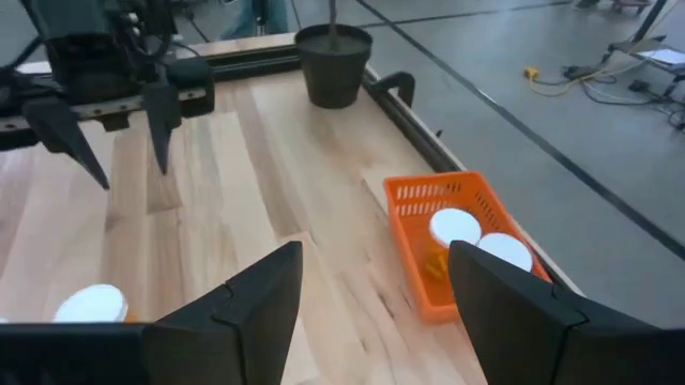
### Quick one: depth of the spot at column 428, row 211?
0.402 meters

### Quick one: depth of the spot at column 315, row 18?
3.011 meters

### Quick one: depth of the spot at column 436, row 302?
0.328 meters

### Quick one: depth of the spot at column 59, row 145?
0.284 meters

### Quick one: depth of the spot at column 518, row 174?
1.748 meters

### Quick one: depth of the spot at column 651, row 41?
2.674 meters

